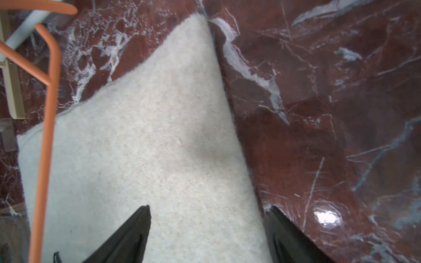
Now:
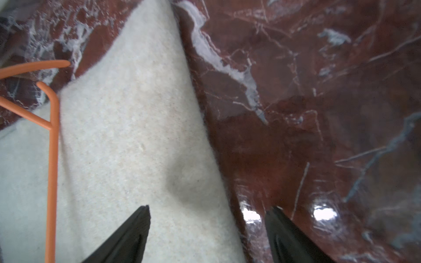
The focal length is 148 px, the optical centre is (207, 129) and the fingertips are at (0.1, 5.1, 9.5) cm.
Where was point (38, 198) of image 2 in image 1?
[74, 185]
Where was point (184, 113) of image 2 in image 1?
[219, 113]
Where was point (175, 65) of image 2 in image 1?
[212, 73]
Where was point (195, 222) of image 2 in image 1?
[226, 205]
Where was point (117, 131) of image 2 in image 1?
[156, 127]
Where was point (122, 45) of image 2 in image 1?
[165, 54]
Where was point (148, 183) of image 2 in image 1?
[182, 172]
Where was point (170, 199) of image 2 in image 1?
[203, 186]
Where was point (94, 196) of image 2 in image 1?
[130, 183]
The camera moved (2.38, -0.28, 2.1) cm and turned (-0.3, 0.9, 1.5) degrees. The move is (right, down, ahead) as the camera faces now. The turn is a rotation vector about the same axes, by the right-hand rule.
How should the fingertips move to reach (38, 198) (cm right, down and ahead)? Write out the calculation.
Match in image 1: (74, 185)
Lens distortion: small
Corrected for the turn = (74, 185) rotated by (0.3, -0.9, -1.5) degrees = (72, 188)
Shift in x = 72 - 38 = 34 px
Pixels from centre = 72 - 207 = -135 px
Depth = (focal length · move right - pixels from centre · move ahead) / shift = (148 · 2.38 - (-135) · 2.1) / 34 = (352.24 - (-283.5)) / 34 = 635.74 / 34 = 18.7 cm
Right of the camera ≈ -21.4 cm
Down from the camera ≈ 8.2 cm
From the fingertips = (right, down, depth) - fingertips = (-21.4, 8.2, 18.7) - (0.1, 5.1, 9.5) = (-21.5, 3.1, 9.2) cm
Between the fingers? no
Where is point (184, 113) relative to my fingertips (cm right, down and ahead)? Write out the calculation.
Match in image 1: (219, 113)
Lens distortion: small
Corrected for the turn = (219, 113) rotated by (0.3, -0.9, -1.5) degrees = (216, 112)
Shift in x = 216 - 184 = 32 px
Pixels from centre = 216 - 207 = 9 px
Depth = (focal length · move right - pixels from centre · move ahead) / shift = (148 · 2.38 - 9 · 2.1) / 32 = (352.24 - 18.9) / 32 = 333.34 / 32 = 10.4 cm
Right of the camera = (x - centre x) · depth / focal length = (184 - 207) · 10.4 / 148 = -1.6 cm
Down from the camera = (y - centre y) · depth / focal length = (113 - 129) · 10.4 / 148 = -1.1 cm
From the fingertips = (right, down, depth) - fingertips = (-1.6, -1.1, 10.4) - (0.1, 5.1, 9.5) = (-1.7, -6.2, 0.9) cm
Between the fingers? no
